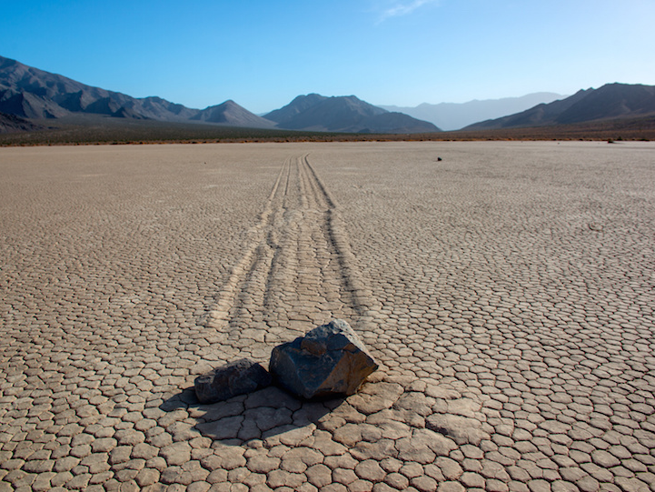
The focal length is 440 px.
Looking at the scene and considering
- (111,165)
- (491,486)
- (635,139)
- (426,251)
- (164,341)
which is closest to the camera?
(491,486)

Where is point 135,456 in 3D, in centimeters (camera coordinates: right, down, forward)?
(-120, 132, 274)

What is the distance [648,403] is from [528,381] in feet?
2.60

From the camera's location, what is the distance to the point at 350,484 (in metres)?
2.53

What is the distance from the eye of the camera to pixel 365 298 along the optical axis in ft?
17.1

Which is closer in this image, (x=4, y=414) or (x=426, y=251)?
(x=4, y=414)

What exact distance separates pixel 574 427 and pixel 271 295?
11.1 ft

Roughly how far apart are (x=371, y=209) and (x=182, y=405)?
25.4 ft

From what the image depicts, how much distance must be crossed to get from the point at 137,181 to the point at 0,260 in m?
9.73

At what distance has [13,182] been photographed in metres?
16.2

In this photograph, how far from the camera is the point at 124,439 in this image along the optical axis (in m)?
2.89

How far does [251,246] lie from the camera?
7.39m

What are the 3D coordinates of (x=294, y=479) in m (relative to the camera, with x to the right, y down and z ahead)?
(-0.19, 1.36, 2.56)

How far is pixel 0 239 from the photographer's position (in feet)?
26.3

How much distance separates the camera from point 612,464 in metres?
2.67

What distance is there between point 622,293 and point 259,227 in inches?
237

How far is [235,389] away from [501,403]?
6.49 ft

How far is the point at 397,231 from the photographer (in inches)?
329

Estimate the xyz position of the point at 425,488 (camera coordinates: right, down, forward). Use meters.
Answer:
(0.55, 1.37, 2.50)

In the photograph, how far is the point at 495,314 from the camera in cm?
476

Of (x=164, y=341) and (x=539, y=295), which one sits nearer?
(x=164, y=341)

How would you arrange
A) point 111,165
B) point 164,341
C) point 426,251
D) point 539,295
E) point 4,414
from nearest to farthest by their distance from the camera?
point 4,414 < point 164,341 < point 539,295 < point 426,251 < point 111,165

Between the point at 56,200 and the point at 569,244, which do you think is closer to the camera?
the point at 569,244
